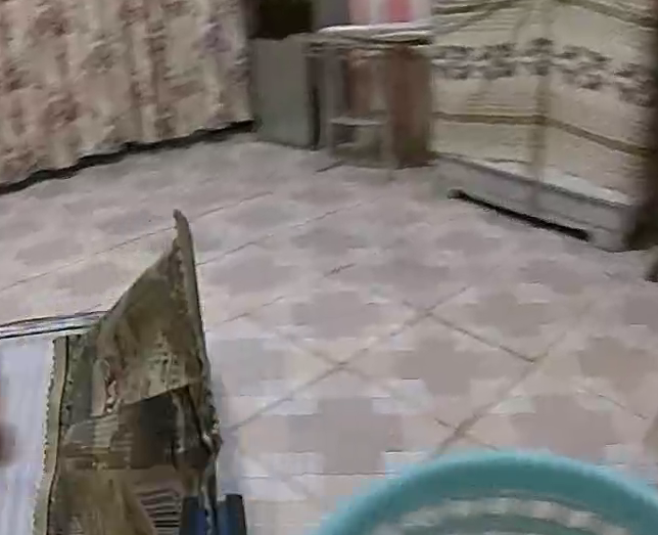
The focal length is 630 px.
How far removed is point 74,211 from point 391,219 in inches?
43.94

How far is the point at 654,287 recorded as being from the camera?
1.636 m

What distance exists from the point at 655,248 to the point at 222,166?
169.9cm

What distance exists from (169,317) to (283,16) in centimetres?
279.9

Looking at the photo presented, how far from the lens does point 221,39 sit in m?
2.830

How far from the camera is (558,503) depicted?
12.26 inches

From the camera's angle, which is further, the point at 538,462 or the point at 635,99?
the point at 635,99

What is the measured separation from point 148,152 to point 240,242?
1230 millimetres

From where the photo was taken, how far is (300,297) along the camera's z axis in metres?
1.539

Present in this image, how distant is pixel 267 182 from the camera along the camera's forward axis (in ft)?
7.783

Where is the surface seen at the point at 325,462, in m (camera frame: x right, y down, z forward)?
(-0.001, 0.320, 1.009)

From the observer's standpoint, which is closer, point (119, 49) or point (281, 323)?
point (281, 323)

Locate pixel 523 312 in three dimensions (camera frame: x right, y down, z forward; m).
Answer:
(0.477, 0.098, 1.486)

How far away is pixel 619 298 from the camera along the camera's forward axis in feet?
5.138

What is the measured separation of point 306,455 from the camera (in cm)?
102.5

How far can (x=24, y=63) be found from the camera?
225.4 centimetres

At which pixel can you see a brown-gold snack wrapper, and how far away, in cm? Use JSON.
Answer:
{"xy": [130, 435], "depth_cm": 13.5}

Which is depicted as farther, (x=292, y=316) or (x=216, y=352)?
(x=292, y=316)
